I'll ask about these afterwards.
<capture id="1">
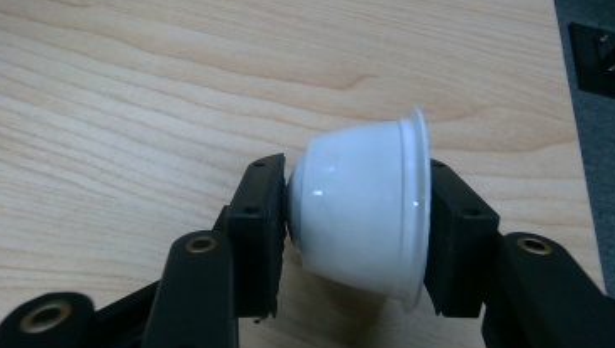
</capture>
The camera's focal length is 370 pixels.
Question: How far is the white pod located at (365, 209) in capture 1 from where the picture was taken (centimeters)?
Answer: 7.8 cm

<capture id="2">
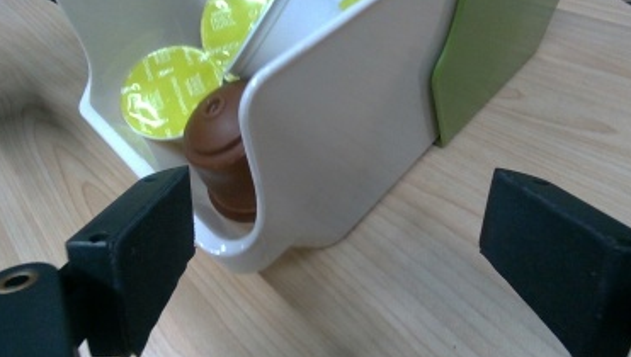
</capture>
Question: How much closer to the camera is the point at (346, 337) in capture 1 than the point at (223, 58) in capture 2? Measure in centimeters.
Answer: 5.2 cm

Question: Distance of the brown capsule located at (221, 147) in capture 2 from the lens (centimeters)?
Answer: 11.5 cm

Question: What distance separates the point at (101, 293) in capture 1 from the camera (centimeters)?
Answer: 10.7 cm

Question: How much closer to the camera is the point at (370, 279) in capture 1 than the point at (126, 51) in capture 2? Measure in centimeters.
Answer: 10.2 cm

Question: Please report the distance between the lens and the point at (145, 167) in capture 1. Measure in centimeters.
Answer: 12.9 cm

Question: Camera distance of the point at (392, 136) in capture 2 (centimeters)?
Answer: 15.6 cm

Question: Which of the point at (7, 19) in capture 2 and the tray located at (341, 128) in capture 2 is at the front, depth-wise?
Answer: the tray located at (341, 128) in capture 2

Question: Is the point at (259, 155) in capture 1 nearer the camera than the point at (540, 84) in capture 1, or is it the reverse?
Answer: the point at (259, 155) in capture 1

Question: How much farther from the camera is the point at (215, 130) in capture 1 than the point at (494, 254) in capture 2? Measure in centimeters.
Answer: 4.7 cm

